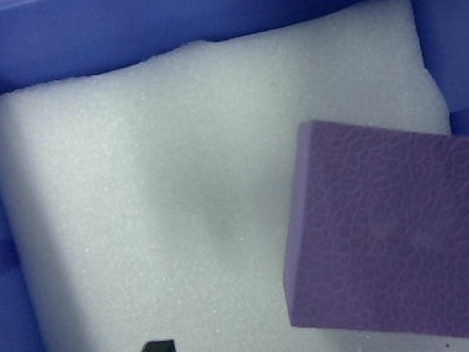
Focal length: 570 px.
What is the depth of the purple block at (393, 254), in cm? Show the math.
Physical size ≈ 5.8 cm
Edges: (386, 332), (406, 132)
Size in the image = √((406 − 386)² + (332 − 132)²) = 201 px
Distance from the camera = focal length × physical size ÷ size in the image = 570 × 5.8 ÷ 201 = 16.4 cm
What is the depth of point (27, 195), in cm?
21.5
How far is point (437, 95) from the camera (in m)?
0.225
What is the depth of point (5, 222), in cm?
21.3
